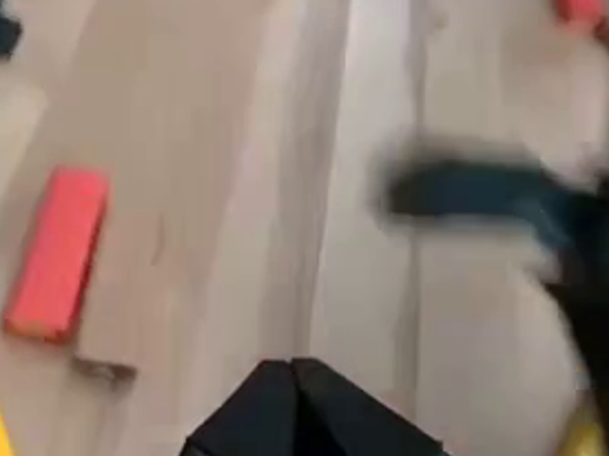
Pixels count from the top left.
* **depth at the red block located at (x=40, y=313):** 26.4 centimetres
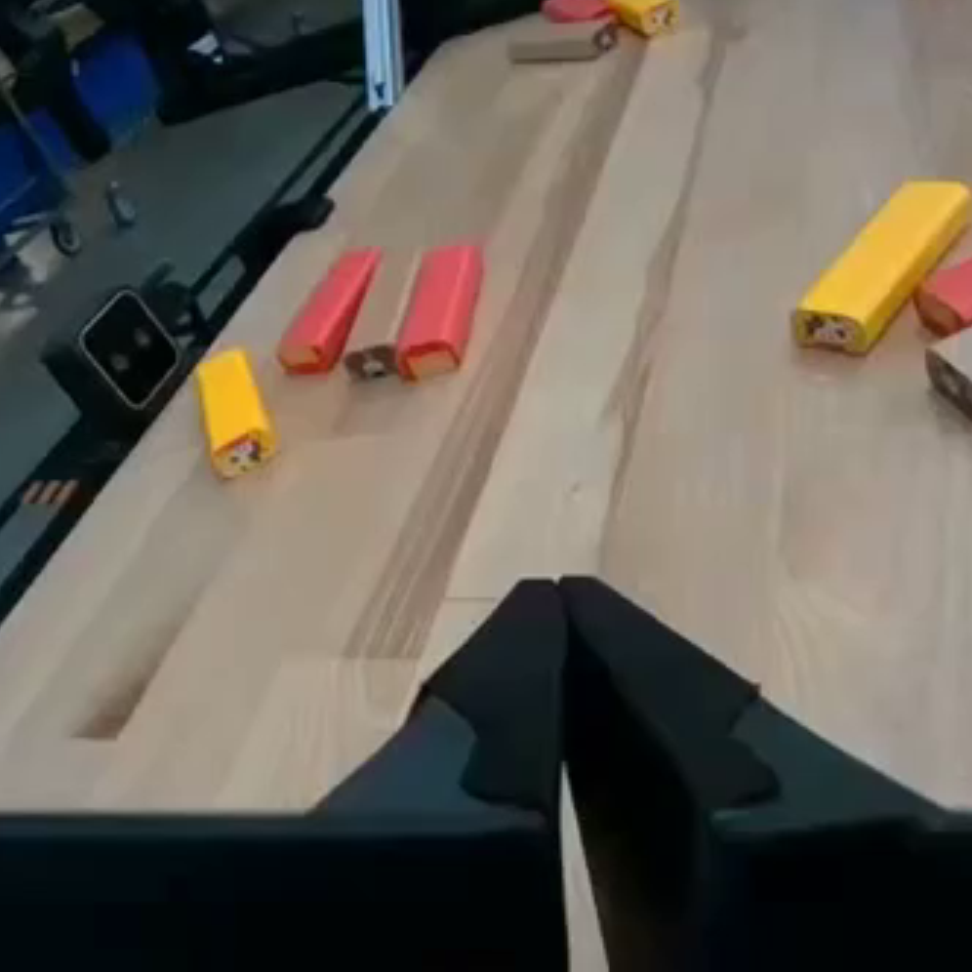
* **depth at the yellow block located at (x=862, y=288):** 28.7 centimetres
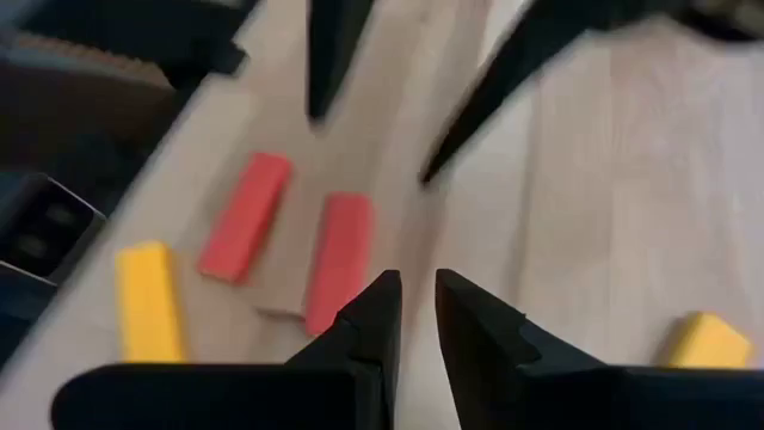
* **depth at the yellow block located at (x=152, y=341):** 17.4 centimetres
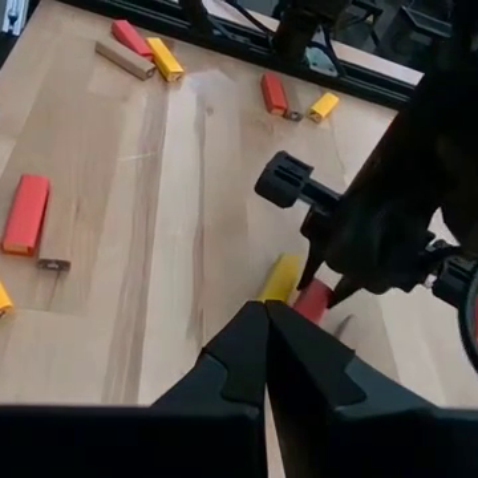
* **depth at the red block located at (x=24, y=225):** 33.6 centimetres
